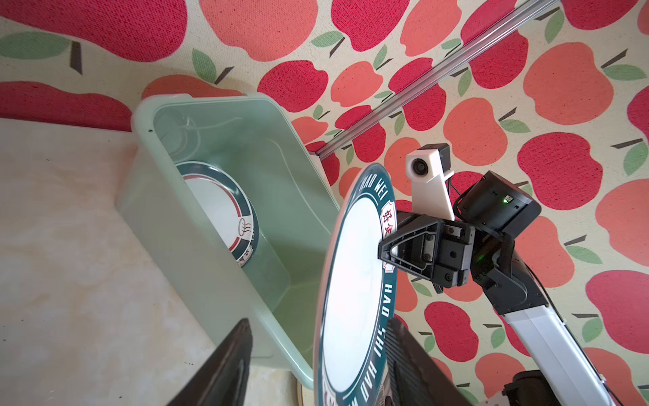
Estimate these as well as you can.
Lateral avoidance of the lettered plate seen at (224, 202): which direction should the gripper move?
Right.

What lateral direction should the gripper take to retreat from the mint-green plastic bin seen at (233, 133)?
Right.

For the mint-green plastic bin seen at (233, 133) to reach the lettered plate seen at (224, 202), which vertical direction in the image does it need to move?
Down.

